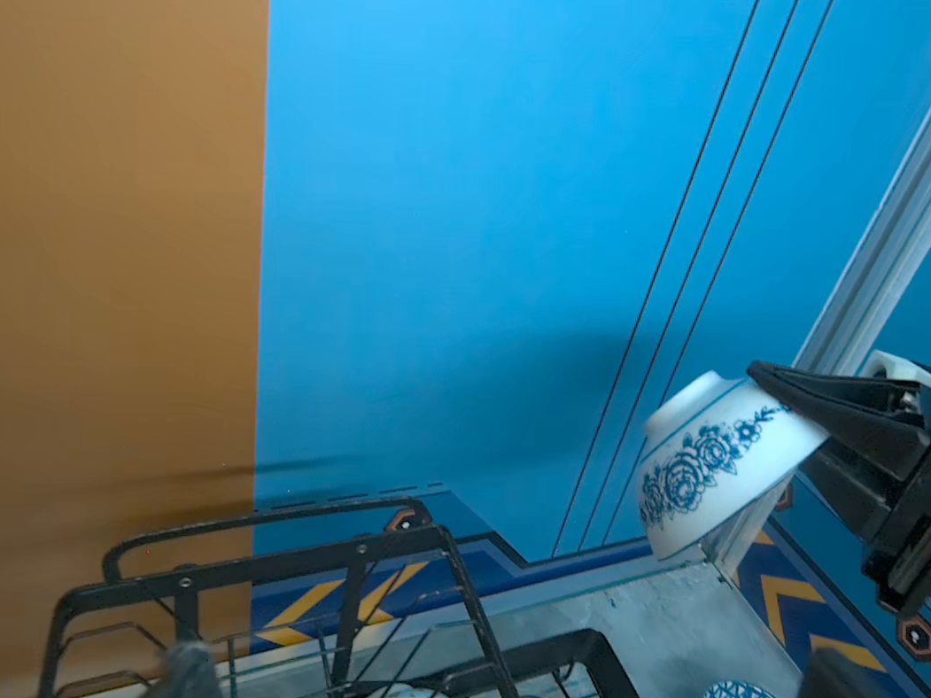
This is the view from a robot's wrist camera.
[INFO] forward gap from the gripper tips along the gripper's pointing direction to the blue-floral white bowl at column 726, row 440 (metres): 0.163
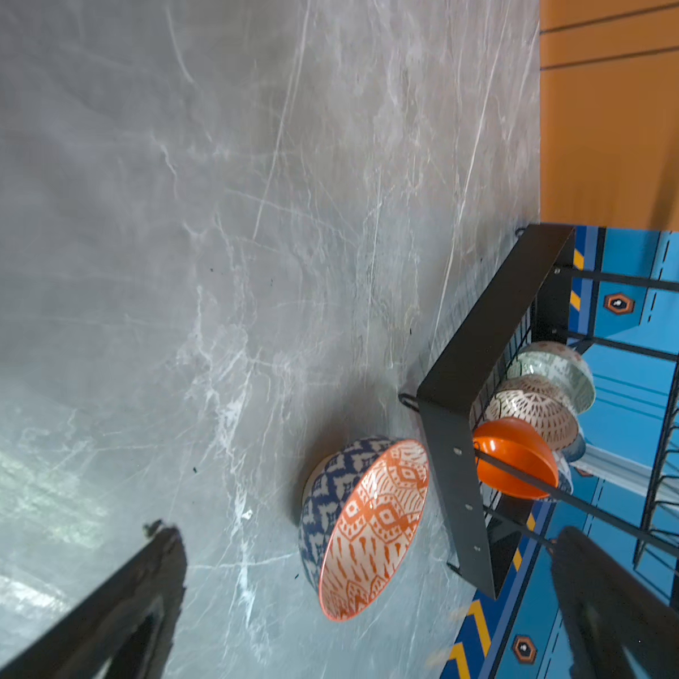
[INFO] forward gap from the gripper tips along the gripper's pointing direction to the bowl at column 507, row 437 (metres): 0.271
